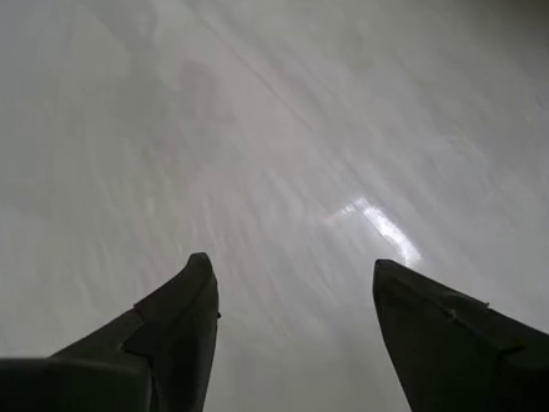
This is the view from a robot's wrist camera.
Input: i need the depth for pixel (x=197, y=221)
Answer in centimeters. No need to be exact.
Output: 21
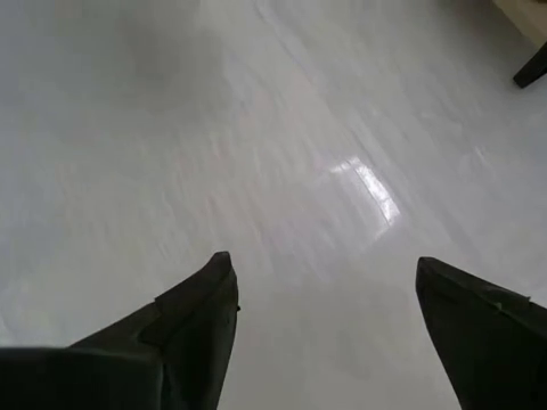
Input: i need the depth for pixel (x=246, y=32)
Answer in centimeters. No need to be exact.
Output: 30
